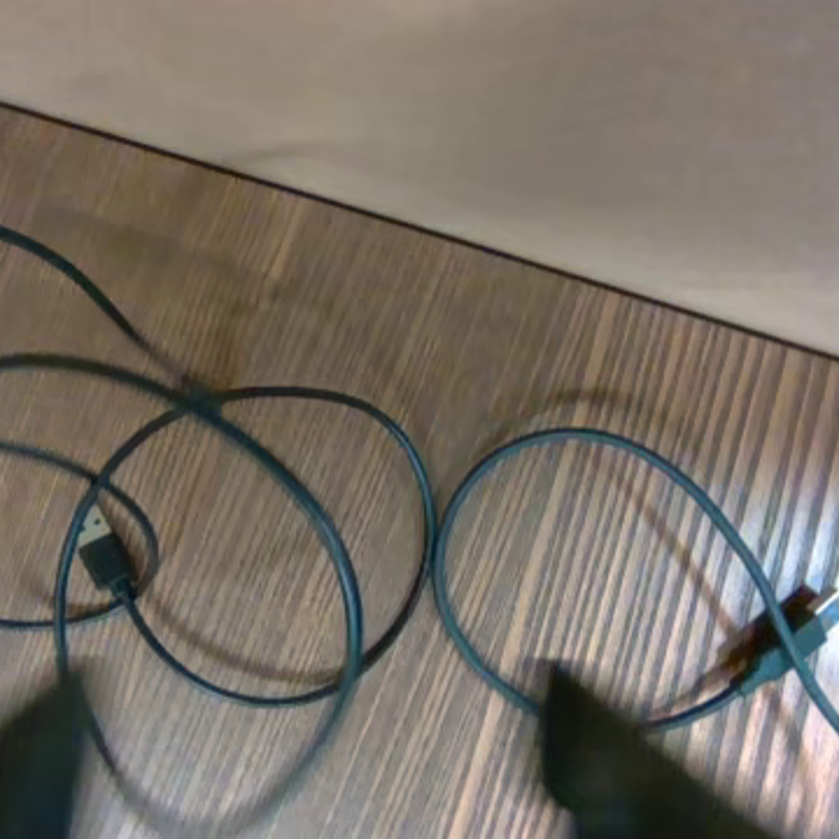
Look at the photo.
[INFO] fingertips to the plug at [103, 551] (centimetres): 20.1
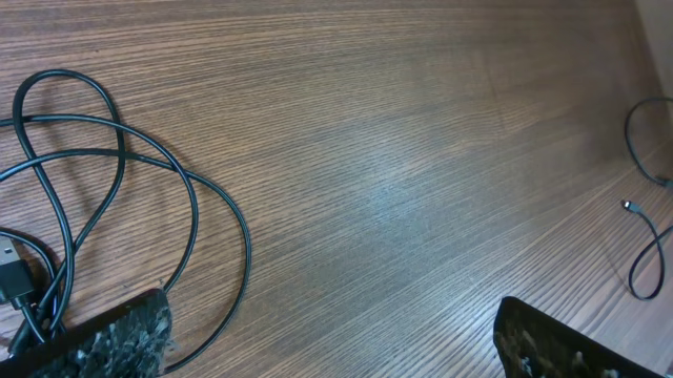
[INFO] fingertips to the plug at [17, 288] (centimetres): 16.3
